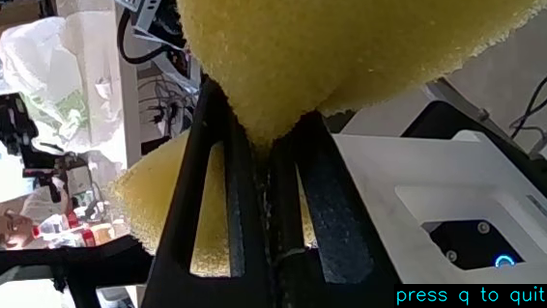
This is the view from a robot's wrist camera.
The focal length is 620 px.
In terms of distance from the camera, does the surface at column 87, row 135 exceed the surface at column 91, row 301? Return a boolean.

True

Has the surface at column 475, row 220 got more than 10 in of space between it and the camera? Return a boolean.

True

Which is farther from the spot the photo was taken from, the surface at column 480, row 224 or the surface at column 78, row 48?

surface at column 78, row 48

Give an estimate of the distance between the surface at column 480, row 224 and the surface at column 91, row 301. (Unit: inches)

13.6

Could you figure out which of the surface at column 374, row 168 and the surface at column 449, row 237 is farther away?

surface at column 449, row 237

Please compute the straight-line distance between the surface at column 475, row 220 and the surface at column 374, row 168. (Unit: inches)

7.6

